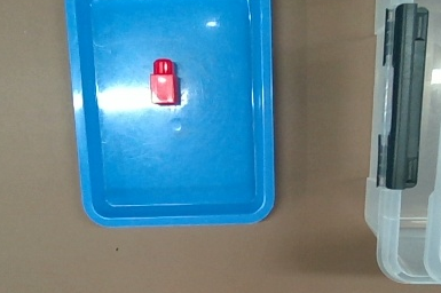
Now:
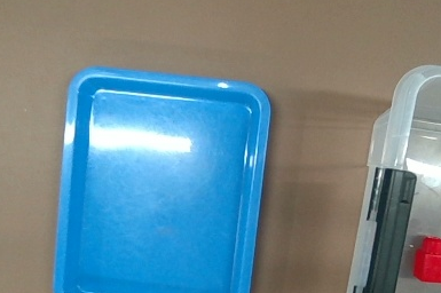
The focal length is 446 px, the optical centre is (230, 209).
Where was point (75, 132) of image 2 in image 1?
[78, 44]
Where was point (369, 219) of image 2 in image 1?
[385, 64]
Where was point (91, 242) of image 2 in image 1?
[112, 155]
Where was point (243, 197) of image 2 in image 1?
[255, 85]
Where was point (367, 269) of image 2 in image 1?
[389, 116]
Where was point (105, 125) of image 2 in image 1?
[107, 35]
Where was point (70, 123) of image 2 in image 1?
[72, 35]
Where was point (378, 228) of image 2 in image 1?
[396, 70]
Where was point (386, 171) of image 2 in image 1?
[397, 9]
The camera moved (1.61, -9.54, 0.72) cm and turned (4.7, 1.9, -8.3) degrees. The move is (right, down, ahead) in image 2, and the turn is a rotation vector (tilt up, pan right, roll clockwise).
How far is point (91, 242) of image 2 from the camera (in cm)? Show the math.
Same point in image 1: (112, 155)
Lens distortion: small
With the camera's turn undone = (112, 155) rotated by (-4.7, -1.9, 8.3) degrees = (104, 174)
Shift in y = 174 − 242 = -68 px
Pixels from centre = 174 − 209 = -35 px
Depth = (focal length × move down − pixels from centre × move ahead) ÷ shift = (446 × (-9.54) − (-35) × 0.72) ÷ (-68) = (-4254.84 − (-25.2)) ÷ (-68) = -4229.64 ÷ (-68) = 62.2 cm
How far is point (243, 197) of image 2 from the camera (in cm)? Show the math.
Same point in image 1: (255, 85)
Lens distortion: small
With the camera's turn undone = (255, 85) rotated by (-4.7, -1.9, 8.3) degrees = (255, 127)
Shift in y = 127 − 197 = -70 px
Pixels from centre = 127 − 209 = -82 px
Depth = (focal length × move down − pixels from centre × move ahead) ÷ shift = (446 × (-9.54) − (-82) × 0.72) ÷ (-70) = (-4254.84 − (-59.04)) ÷ (-70) = -4195.8 ÷ (-70) = 59.9 cm
